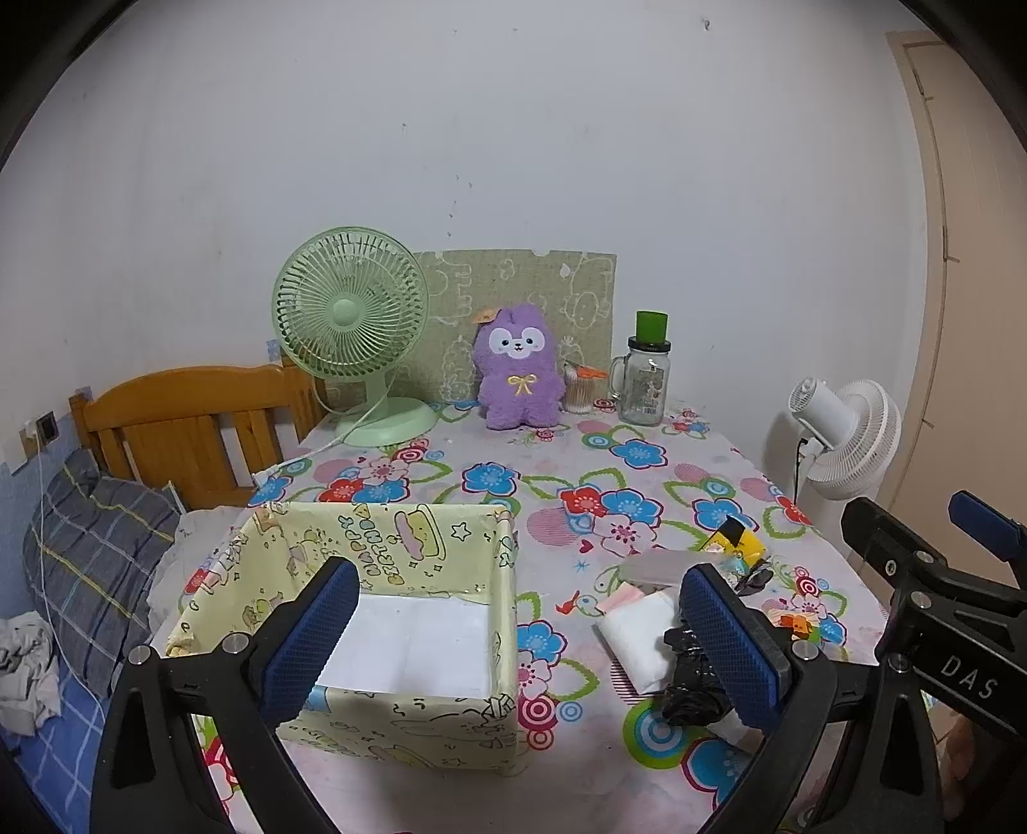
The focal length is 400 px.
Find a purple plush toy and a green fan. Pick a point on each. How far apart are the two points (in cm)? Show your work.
Purple plush toy: pixel (518, 368), depth: about 61.3 cm
Green fan: pixel (353, 334), depth: about 46.5 cm
Difference in the image plane: about 21.4 cm
Depth difference = 61.3 - 46.5 = 14.8 cm
Total distance = sqrt(difference in the image plane^2 + depth difference^2) = sqrt(21.4^2 + 14.8^2) = 26.0 cm
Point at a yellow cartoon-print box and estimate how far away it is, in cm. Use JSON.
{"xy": [391, 640], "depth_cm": 26.3}
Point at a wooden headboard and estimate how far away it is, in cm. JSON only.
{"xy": [187, 417], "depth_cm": 66.8}
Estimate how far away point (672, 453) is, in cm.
55.6
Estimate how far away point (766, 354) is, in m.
0.75
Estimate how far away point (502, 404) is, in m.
0.61
